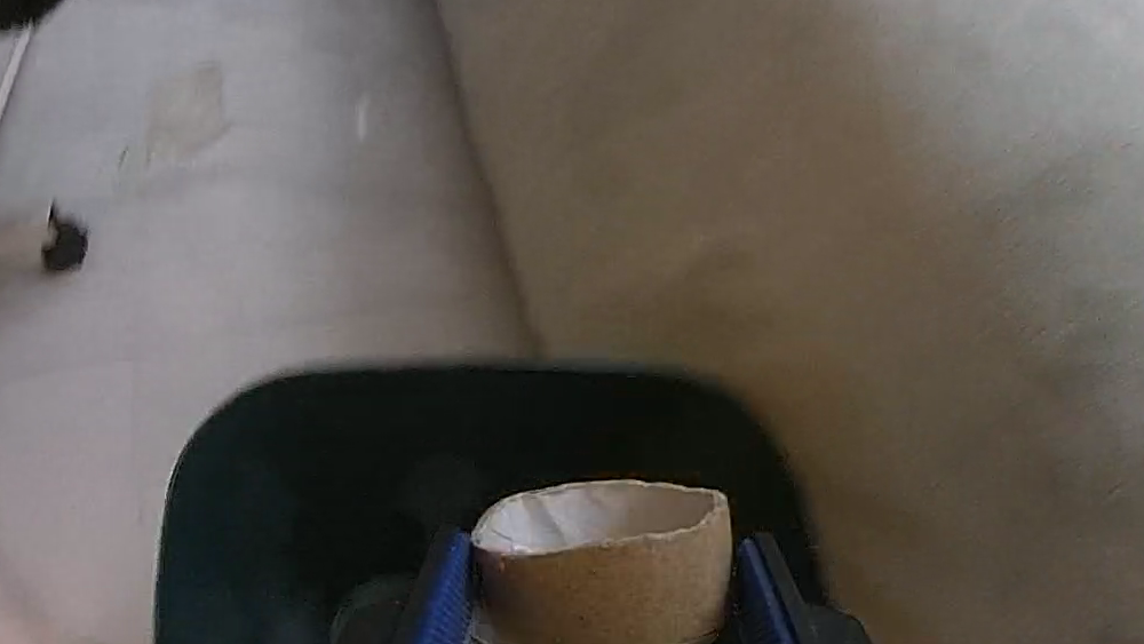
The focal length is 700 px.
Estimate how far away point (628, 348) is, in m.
0.316
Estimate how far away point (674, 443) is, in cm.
25.5
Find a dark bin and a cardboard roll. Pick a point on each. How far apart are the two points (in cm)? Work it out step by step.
Dark bin: at (209, 527), depth ≈ 20.9 cm
Cardboard roll: at (606, 579), depth ≈ 9.8 cm
Offset in the image plane ≈ 13.7 cm
Depth offset = 20.9 - 9.8 = 11.1 cm
Straight-line distance = √(offset in the image plane² + depth offset²) = √(13.7² + 11.1²) = 17.6 cm
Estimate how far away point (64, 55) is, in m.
0.602
